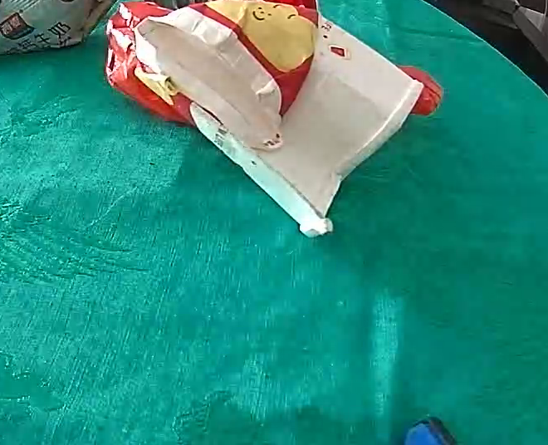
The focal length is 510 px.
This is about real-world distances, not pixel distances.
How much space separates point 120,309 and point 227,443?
0.148ft

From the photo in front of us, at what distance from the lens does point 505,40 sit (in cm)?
80.4

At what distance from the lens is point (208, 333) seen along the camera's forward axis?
0.125 metres

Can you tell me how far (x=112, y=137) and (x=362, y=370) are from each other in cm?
11.7

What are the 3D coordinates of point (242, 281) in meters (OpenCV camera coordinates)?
(-0.008, 0.016, 0.137)

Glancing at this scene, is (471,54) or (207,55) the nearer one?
(207,55)

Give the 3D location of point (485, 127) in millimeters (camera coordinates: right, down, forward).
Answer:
(95, -44, 213)

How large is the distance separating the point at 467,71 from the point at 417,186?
0.114m

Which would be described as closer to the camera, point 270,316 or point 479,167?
point 270,316

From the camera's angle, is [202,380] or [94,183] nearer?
[202,380]

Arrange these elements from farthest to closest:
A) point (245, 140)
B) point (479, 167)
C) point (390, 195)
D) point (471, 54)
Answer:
point (471, 54), point (479, 167), point (390, 195), point (245, 140)

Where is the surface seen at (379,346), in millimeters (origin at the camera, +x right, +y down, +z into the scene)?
(28, 31, 128)

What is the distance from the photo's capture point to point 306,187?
0.481 feet

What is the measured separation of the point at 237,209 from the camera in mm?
156

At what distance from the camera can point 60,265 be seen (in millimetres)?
133

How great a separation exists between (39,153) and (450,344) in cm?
14.7

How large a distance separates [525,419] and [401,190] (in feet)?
0.281

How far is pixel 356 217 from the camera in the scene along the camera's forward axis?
0.525 ft

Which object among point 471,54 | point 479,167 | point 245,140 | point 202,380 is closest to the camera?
point 202,380

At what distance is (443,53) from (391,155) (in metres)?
0.114

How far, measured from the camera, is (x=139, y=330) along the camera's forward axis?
0.401 ft

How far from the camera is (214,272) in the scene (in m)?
0.138

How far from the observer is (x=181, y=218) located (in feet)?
0.495
